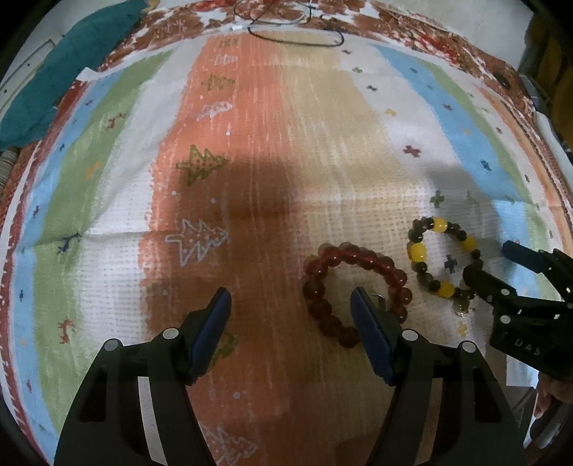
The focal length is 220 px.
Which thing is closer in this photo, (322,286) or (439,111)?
(322,286)

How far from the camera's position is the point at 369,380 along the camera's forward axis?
113mm

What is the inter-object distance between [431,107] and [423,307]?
266mm

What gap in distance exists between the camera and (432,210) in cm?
15.6

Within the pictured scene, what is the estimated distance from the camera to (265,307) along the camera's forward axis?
4.90 inches

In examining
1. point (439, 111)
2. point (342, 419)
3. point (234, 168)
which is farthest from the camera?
point (439, 111)

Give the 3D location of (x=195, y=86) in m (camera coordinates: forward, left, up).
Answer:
(0.198, 0.111, 0.177)

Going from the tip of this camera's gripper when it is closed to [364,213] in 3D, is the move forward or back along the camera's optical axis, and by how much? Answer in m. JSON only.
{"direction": "forward", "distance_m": 0.021}

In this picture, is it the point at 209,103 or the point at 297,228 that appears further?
the point at 209,103

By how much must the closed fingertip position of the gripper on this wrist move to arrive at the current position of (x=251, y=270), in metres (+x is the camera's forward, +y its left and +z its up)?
(0.001, 0.023, 0.014)

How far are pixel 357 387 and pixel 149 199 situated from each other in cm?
19.6

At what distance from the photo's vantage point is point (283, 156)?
0.165 meters

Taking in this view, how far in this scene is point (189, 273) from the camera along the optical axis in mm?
126

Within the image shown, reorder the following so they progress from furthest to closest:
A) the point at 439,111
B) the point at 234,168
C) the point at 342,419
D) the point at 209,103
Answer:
the point at 439,111 → the point at 209,103 → the point at 234,168 → the point at 342,419

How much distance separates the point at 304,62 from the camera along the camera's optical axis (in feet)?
0.751

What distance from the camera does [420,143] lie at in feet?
0.606

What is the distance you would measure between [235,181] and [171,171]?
56 millimetres

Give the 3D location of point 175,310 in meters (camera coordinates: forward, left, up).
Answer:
(0.116, 0.070, -0.045)

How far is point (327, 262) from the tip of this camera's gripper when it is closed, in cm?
3.1

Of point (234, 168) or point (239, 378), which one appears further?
point (234, 168)

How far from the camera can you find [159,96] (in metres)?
0.192

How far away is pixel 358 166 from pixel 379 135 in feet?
0.174

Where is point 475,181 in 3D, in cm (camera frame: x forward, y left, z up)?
(17.5, -20.6, 6.1)

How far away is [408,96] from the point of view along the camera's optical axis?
222 millimetres

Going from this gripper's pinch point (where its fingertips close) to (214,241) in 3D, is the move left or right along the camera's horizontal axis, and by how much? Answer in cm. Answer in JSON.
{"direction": "left", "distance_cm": 4.9}

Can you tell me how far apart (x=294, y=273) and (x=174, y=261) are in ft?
0.256

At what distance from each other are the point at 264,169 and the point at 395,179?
0.107m
